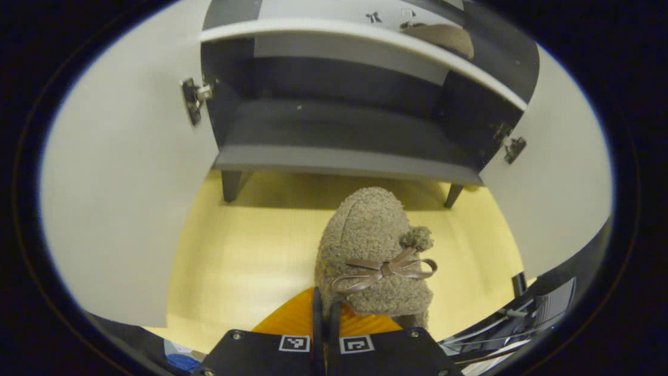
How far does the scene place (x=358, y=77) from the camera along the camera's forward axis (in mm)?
265

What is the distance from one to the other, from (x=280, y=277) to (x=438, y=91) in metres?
0.426

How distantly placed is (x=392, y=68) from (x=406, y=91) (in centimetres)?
5.7

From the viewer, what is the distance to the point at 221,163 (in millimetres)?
197

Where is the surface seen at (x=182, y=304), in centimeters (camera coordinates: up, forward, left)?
(-16.1, 13.4, 18.3)

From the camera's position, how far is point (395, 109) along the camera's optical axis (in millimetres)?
322

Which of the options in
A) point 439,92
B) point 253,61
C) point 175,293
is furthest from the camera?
point 439,92

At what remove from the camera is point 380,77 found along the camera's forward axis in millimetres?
265

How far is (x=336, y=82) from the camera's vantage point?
27.2cm

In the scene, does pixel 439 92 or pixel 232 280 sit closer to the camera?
pixel 232 280

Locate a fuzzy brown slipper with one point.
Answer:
(373, 250)

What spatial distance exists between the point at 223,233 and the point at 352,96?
314mm

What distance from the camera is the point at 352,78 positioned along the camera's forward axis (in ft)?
0.876

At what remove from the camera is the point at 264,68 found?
233mm

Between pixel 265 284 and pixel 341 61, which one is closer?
pixel 265 284

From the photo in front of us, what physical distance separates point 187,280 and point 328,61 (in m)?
0.400

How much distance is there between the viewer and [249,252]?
204 mm

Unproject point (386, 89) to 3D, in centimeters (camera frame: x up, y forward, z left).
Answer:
(19.4, 28.6, -9.4)

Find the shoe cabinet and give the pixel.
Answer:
(356, 120)
